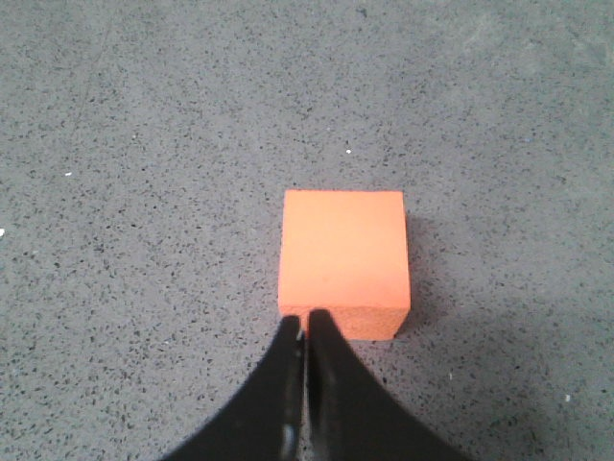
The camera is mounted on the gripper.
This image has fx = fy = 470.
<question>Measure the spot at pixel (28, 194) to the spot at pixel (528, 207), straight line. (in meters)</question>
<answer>Around 0.327 m, point to point.</answer>
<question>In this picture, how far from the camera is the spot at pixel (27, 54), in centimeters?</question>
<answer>Maybe 37.8 cm.</answer>
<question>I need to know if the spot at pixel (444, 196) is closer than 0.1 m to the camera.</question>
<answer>No</answer>
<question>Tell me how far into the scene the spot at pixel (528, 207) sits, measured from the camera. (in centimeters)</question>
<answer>The camera is 30.5 cm from the spot at pixel (528, 207).</answer>
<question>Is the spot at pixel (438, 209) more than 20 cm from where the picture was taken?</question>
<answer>Yes</answer>
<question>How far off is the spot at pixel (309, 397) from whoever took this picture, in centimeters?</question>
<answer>10.1 cm or so.</answer>
